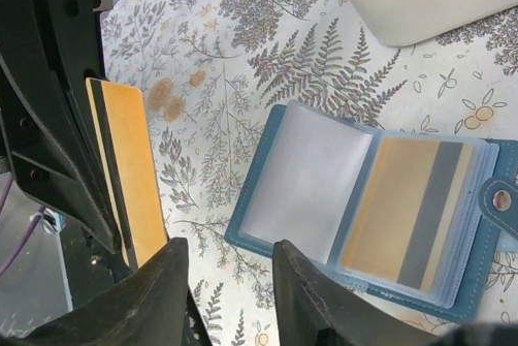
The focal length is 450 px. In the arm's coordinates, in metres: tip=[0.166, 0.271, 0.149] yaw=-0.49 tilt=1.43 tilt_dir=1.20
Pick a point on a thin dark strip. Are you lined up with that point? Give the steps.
Thin dark strip: at (412, 275)
Going straight down, the gripper lands at: (389, 324)
Gap right in the image ≈ 0.021 m
Gap up in the image ≈ 0.020 m
Image right, in the arm's axes = (cos(yaw), sin(yaw)) = (cos(-0.49), sin(-0.49)) = (0.882, -0.471)
Image up, in the arm's axes = (-sin(yaw), cos(yaw)) = (0.471, 0.882)
Move = gap right × image right + gap up × image up = 0.021 × (0.882, -0.471) + 0.020 × (0.471, 0.882) = (0.028, 0.008) m
Target = tip + move = (0.166, 0.271) + (0.028, 0.008) = (0.194, 0.279) m
Length of the move = √(0.028² + 0.008²) = 0.029 m
Lined up (within 0.02 m)? 0.029 ≥ 0.02, so no
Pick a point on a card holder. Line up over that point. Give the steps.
Card holder: at (323, 193)
Going straight down, the gripper lands at: (389, 324)
Gap right in the image ≈ -0.020 m
Gap up in the image ≈ 0.081 m
Image right, in the arm's axes = (cos(yaw), sin(yaw)) = (cos(-0.49), sin(-0.49)) = (0.882, -0.471)
Image up, in the arm's axes = (-sin(yaw), cos(yaw)) = (0.471, 0.882)
Move = gap right × image right + gap up × image up = -0.020 × (0.882, -0.471) + 0.081 × (0.471, 0.882) = (0.021, 0.081) m
Target = tip + move = (0.166, 0.271) + (0.021, 0.081) = (0.187, 0.352) m
Length of the move = √(0.021² + 0.081²) = 0.084 m
Lined up before the move (within 0.02 m)? 0.084 ≥ 0.02, so no
